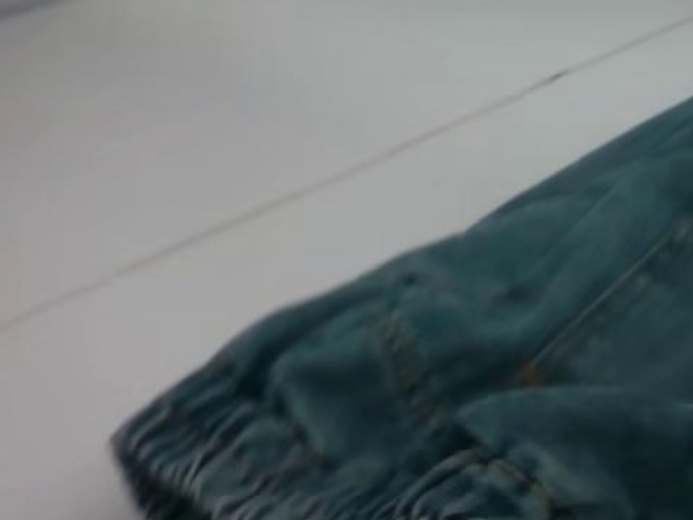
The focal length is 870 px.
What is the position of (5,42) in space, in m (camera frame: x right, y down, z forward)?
(-0.326, -0.208, 0.820)

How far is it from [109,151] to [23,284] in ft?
0.526

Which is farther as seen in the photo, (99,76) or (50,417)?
(99,76)

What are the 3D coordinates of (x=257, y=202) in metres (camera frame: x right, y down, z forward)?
(-0.049, -0.031, 0.475)

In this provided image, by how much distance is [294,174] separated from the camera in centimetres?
50.1

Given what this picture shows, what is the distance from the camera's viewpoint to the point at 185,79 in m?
0.668

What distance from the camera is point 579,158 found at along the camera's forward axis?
1.512 ft

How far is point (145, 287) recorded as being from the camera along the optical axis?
0.409 metres

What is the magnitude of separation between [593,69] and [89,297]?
0.373 meters

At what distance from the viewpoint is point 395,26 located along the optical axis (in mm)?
728

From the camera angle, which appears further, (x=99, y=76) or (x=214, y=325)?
(x=99, y=76)

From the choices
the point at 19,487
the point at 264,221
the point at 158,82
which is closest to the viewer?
the point at 19,487

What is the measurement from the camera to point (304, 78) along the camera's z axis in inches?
25.26

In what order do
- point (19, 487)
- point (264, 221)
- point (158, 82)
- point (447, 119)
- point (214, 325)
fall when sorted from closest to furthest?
point (19, 487)
point (214, 325)
point (264, 221)
point (447, 119)
point (158, 82)

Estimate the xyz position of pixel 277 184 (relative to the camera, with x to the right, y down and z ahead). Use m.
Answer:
(-0.039, -0.043, 0.492)

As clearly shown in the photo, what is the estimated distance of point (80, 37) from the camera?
2.641 feet

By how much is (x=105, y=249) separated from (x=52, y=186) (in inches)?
3.93

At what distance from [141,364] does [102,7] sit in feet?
2.114

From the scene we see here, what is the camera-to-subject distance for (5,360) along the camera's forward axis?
370mm

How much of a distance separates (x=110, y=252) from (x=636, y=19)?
0.451m

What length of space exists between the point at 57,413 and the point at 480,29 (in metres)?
0.486

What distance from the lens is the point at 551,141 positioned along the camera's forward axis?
507mm

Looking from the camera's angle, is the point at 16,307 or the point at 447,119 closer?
the point at 16,307
